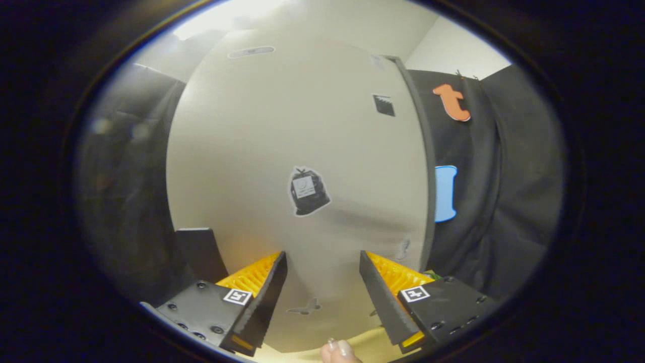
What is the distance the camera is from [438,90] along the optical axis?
21.88 inches

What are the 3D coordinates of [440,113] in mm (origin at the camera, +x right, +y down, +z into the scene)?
(554, -420, 583)

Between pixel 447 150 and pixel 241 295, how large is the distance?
0.858m

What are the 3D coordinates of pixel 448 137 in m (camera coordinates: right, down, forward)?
(0.574, -0.272, 0.590)

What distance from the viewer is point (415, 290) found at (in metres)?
0.064

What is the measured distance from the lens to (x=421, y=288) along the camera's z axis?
6.4cm

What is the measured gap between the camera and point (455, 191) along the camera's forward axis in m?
0.608

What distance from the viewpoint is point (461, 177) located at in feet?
1.931

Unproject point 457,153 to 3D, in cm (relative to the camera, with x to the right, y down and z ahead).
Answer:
(62.0, -18.7, 58.2)

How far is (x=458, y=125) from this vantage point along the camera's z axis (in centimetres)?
55.7

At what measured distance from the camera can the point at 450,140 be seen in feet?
1.927

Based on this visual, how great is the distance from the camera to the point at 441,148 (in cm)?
61.1

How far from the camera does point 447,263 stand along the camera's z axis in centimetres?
64.5
